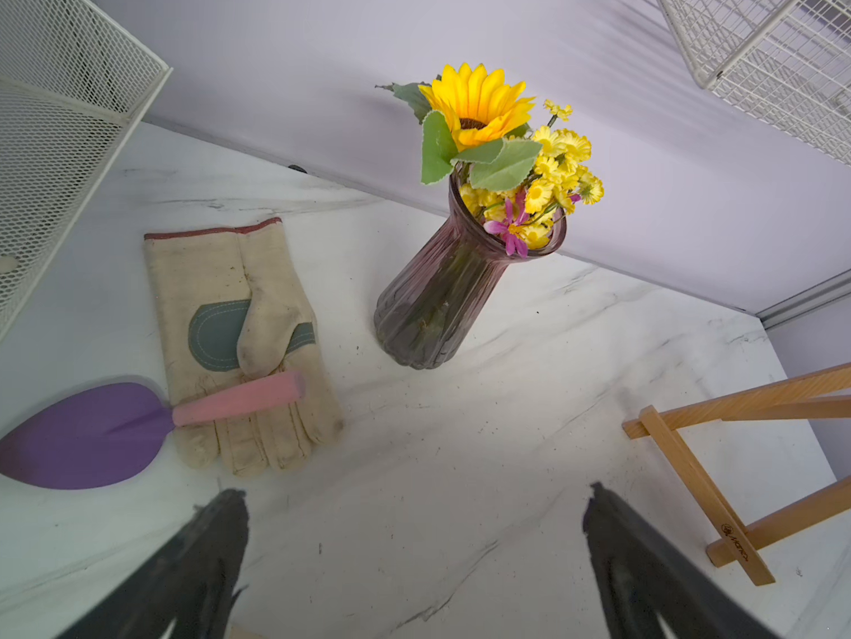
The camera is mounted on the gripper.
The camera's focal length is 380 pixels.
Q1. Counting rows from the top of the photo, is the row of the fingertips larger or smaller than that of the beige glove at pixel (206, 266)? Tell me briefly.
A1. The row number is larger for the fingertips.

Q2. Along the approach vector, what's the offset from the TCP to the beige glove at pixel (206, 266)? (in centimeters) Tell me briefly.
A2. I'd say 29.0 centimetres.

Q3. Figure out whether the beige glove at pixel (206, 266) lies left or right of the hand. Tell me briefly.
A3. Left.

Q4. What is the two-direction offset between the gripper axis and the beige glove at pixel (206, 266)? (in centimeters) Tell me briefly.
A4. Shift 21.9 centimetres to the left and 5.7 centimetres down.

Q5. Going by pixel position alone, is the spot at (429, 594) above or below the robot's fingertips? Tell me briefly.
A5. The spot at (429, 594) appears below the robot's fingertips in the photo.

